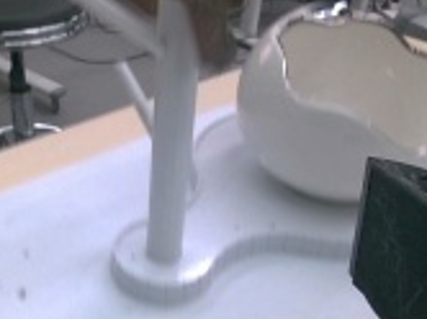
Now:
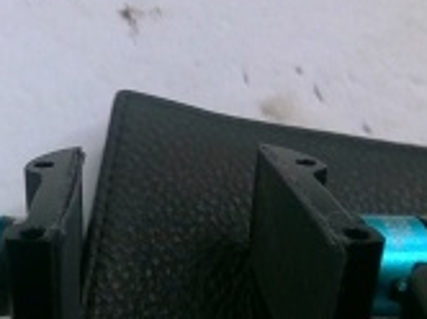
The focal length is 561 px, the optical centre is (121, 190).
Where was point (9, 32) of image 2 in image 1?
out of view
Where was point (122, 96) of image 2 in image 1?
out of view
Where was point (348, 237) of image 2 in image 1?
on the gripper
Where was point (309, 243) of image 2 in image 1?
on the gripper
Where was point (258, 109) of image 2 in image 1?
out of view
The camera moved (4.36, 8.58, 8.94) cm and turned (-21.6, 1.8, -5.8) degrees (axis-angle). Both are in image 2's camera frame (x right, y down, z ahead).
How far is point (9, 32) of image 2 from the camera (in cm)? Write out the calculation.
In image 1: out of view, so can't triangulate
Depth: about 15.6 cm
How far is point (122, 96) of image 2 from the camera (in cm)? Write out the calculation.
In image 1: out of view, so can't triangulate
Depth: about 14.4 cm
